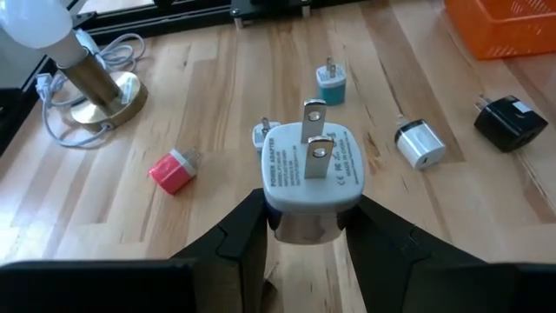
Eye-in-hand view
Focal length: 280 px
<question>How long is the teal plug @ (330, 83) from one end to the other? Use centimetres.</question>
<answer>4.8 centimeters</answer>
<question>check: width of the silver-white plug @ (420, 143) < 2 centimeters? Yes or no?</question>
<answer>no</answer>
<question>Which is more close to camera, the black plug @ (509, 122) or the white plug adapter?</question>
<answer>the white plug adapter</answer>
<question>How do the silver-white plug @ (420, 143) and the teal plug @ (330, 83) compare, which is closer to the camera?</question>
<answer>the silver-white plug</answer>
